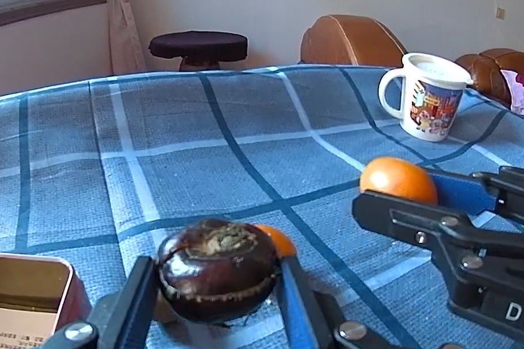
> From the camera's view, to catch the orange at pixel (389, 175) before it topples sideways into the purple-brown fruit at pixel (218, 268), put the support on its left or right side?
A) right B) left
B
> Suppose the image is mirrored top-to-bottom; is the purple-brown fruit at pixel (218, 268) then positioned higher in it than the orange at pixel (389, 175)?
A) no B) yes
B
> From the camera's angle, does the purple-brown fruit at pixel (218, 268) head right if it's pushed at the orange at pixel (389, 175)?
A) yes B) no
A
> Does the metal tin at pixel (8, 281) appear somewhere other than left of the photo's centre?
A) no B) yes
A
